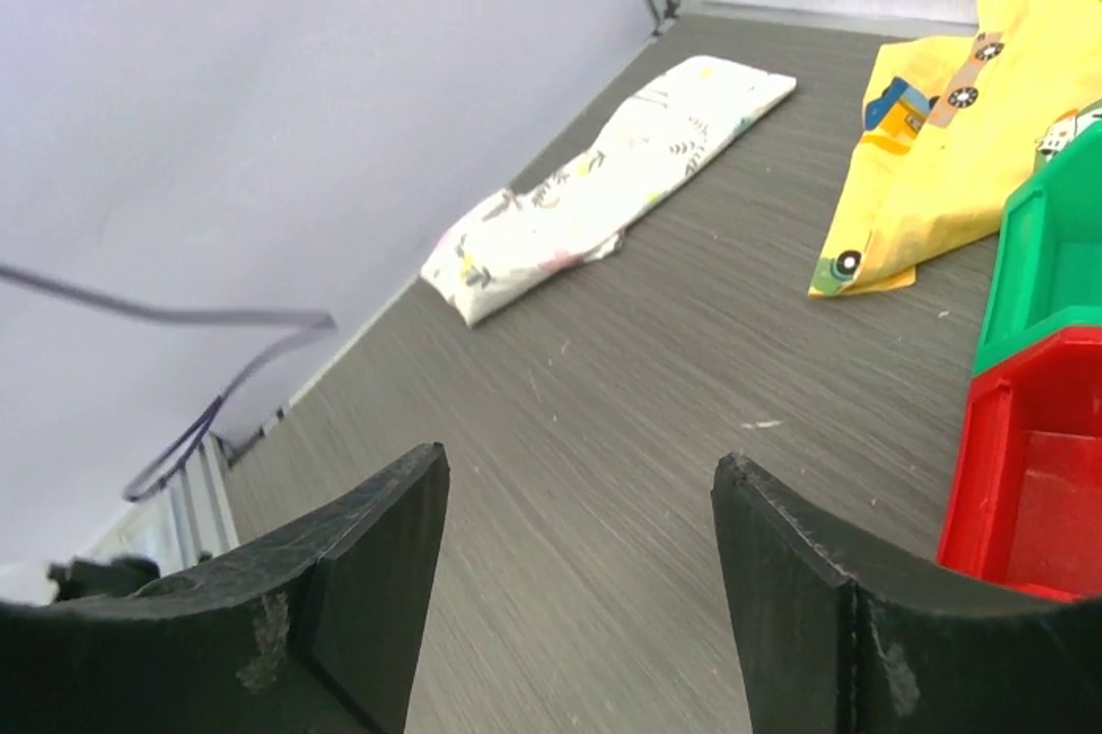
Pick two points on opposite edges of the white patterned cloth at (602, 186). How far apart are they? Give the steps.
Real size ≈ 34.4 cm
Edges: (445, 298), (764, 73)
Size in pixels = √((764 - 445)² + (298 - 73)²) = 390 px
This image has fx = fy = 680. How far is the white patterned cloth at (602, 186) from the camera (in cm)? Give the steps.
Distance = focal length × real size / size in pixels = 680 × 34.4 / 390 = 60.0 cm
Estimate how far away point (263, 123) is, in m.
0.650
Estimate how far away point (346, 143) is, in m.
0.699
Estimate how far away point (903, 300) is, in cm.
41.5
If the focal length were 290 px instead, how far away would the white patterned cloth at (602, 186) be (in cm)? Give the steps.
Distance = focal length × real size / size in pixels = 290 × 34.4 / 390 = 25.6 cm
